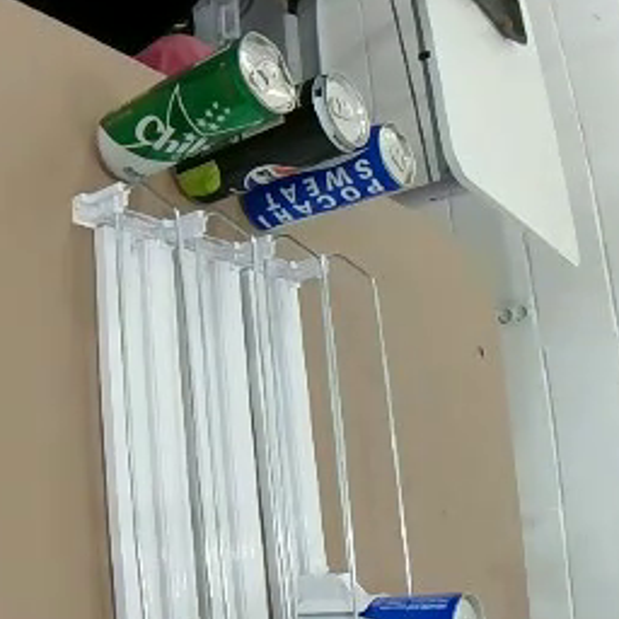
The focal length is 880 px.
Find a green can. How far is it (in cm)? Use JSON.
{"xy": [218, 100], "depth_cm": 49.4}
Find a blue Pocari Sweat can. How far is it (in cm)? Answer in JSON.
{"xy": [380, 170], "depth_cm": 63.0}
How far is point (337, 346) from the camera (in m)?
0.76
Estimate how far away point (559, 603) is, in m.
1.94
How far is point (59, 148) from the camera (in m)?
0.53
